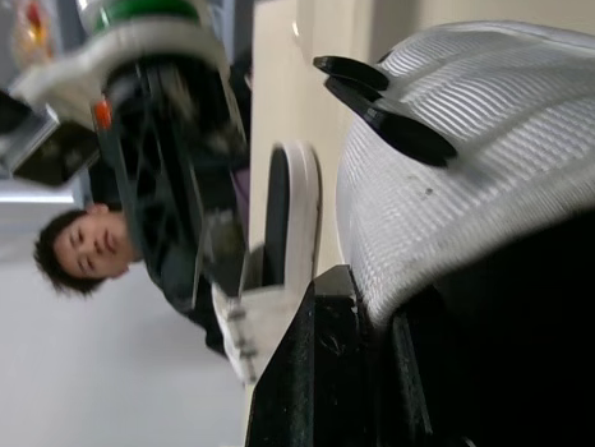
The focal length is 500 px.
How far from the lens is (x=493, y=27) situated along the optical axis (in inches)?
4.82

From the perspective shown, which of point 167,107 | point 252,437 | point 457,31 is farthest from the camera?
point 167,107

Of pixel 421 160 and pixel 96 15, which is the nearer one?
pixel 421 160

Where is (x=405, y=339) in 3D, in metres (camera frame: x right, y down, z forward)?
(0.014, 0.015, 0.064)

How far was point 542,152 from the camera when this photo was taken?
6.4 cm

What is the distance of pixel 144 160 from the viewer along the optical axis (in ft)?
0.562

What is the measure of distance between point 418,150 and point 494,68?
2.8 centimetres

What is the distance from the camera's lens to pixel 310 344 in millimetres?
66

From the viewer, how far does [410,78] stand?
0.334 ft

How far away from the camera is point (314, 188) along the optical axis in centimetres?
42.7

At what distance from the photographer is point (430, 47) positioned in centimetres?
11.4

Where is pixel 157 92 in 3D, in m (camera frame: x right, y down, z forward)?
(-0.050, -0.046, 0.183)

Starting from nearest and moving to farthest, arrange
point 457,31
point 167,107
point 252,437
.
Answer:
1. point 252,437
2. point 457,31
3. point 167,107

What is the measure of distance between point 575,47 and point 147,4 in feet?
0.553

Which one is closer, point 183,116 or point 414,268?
point 414,268

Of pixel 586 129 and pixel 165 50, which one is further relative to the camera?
pixel 165 50

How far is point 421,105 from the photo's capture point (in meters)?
0.087

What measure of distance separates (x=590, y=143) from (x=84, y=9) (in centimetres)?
21.0

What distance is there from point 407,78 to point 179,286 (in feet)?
0.321

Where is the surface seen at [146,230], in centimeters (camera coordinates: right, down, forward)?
(-4.9, 0.2, 16.5)

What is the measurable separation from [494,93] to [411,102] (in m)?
0.016

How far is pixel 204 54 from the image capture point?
0.208 meters
